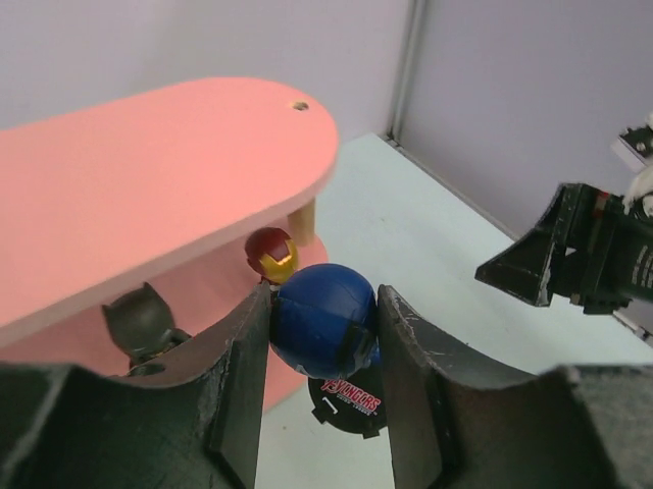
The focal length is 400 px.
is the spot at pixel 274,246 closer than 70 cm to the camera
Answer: yes
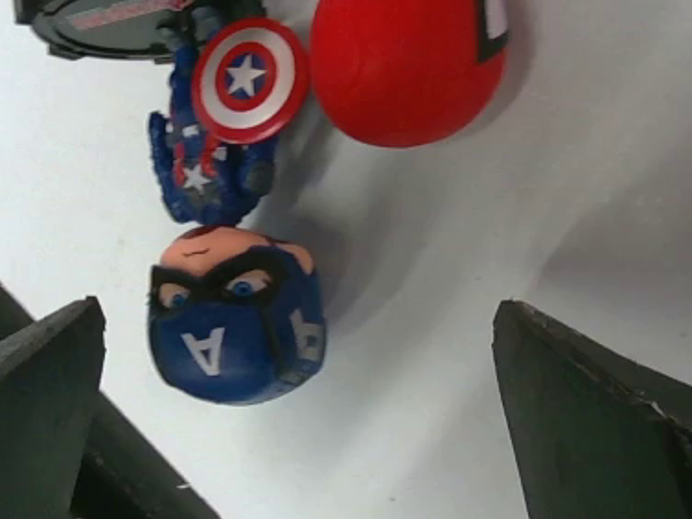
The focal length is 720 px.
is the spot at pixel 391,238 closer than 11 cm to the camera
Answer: no
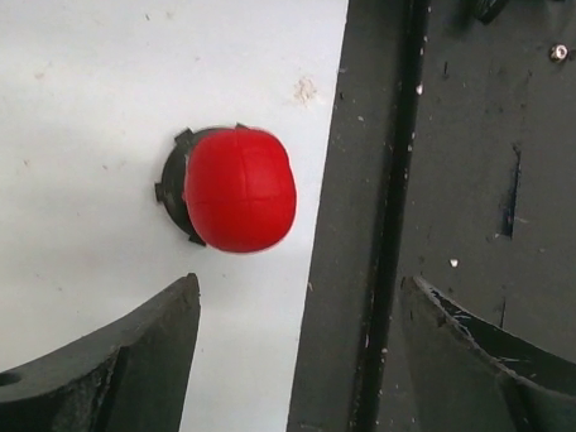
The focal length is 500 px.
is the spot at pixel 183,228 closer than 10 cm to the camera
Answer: no
